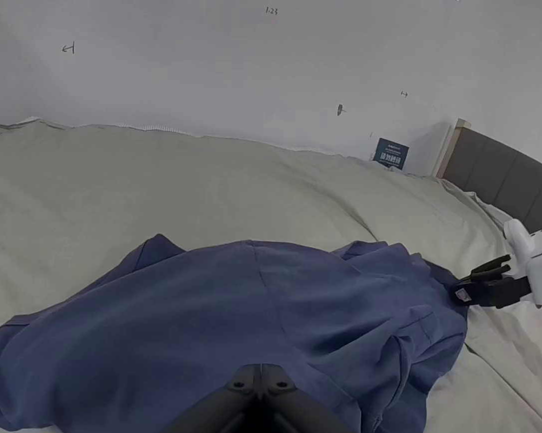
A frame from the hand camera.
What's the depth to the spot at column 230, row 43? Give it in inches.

Around 32.1 in.

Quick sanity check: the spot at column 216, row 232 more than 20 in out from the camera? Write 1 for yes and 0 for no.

0

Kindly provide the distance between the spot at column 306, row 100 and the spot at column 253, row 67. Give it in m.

Around 0.220 m.

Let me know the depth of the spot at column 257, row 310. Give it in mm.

Around 216 mm.

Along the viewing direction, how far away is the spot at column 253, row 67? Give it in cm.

Around 87.3 cm.

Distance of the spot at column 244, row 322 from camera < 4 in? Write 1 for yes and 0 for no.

0

